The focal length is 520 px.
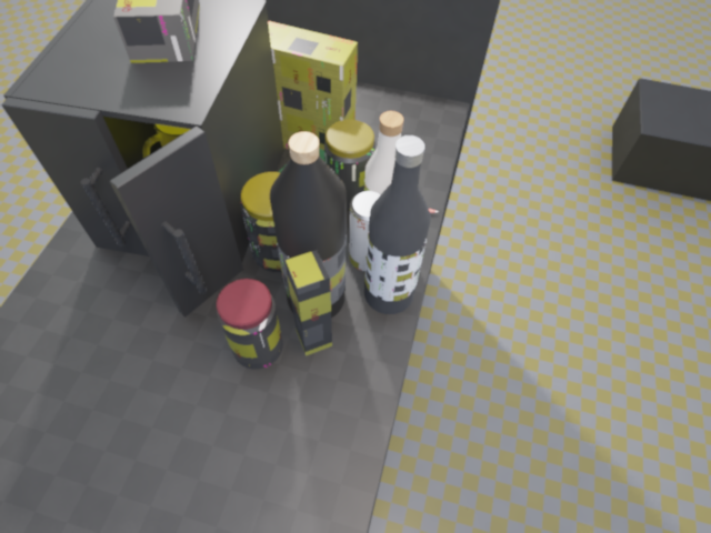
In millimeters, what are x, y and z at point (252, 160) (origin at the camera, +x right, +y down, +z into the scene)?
(-155, -160, 791)

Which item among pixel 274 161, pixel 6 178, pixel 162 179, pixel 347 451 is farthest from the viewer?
pixel 6 178

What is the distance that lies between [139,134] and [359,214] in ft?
1.46

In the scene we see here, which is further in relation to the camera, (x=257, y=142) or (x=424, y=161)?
(x=424, y=161)

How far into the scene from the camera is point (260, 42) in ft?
2.42

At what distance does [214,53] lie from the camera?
0.66 m

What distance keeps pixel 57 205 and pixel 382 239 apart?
5.586 ft

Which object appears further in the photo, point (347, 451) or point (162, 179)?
point (347, 451)

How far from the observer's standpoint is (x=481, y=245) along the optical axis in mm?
1849

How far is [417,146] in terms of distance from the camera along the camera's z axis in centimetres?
55.1

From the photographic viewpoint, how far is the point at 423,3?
1.03 m

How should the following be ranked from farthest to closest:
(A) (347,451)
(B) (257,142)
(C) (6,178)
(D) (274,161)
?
(C) (6,178) > (D) (274,161) > (B) (257,142) > (A) (347,451)

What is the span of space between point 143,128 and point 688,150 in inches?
70.74

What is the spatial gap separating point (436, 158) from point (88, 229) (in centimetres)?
59.4

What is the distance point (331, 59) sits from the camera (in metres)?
0.79

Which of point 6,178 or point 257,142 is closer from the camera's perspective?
point 257,142

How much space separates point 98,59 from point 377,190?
0.39 metres

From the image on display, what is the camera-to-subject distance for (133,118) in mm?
599

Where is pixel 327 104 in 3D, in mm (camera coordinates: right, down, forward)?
(-46, -261, 849)

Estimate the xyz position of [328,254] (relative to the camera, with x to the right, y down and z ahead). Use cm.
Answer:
(-3.3, -1.4, 63.8)

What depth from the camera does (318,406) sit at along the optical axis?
0.70m

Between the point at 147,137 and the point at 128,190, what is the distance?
0.42m

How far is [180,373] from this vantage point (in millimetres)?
722
